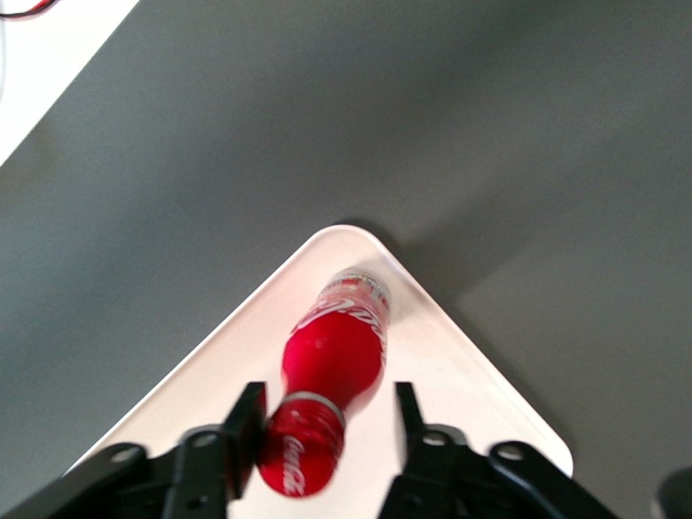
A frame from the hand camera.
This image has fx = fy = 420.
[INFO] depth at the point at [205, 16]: 11 inches
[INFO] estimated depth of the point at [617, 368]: 12 inches
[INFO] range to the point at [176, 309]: 13 inches
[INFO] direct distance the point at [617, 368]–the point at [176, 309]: 13 inches
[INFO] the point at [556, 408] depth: 12 inches
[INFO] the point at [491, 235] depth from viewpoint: 11 inches
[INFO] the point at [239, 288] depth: 12 inches
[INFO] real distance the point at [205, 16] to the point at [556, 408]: 15 inches
